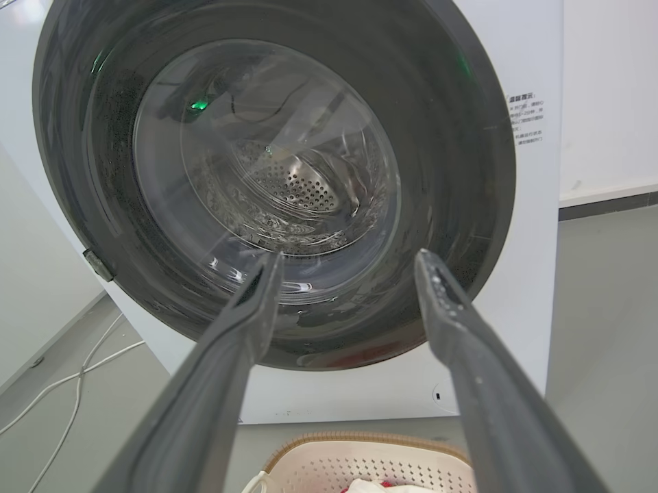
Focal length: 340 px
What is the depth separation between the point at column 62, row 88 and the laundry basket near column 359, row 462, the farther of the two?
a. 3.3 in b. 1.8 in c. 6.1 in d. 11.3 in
c
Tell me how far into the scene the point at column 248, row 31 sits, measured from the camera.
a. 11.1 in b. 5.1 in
a
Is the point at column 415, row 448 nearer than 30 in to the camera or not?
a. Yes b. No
a
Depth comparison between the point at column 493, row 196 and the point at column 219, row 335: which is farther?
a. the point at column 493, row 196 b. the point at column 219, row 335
a
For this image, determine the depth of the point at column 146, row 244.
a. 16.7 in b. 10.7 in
a
